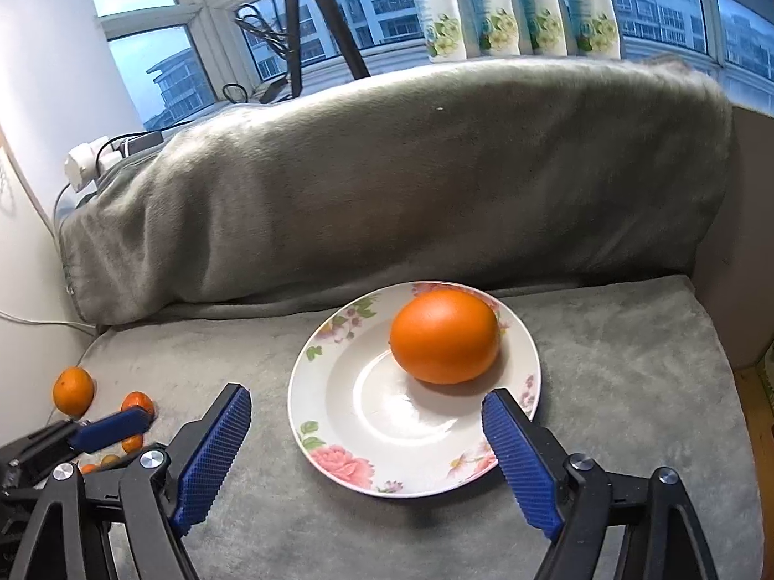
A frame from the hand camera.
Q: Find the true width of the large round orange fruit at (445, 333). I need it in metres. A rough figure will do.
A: 0.07 metres
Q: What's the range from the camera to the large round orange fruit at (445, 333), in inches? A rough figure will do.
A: 8 inches
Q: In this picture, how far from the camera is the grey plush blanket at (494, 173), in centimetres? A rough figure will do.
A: 23 centimetres
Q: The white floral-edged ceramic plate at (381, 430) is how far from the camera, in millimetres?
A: 230 millimetres
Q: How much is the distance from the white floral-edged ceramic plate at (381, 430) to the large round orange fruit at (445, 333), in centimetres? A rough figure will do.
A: 9 centimetres
